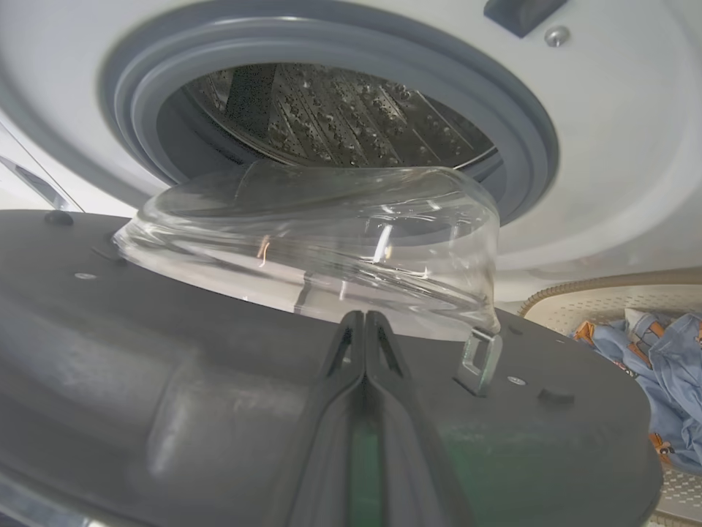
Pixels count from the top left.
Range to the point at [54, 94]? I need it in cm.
I'd say 22.1 cm.
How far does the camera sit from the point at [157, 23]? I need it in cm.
Roughly 15.7 cm from the viewpoint.
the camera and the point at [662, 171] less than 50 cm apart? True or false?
true
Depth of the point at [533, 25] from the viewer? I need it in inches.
5.1 in.
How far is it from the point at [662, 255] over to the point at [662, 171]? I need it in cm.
Straight line: 14.3 cm.
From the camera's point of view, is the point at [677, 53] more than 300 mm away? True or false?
false
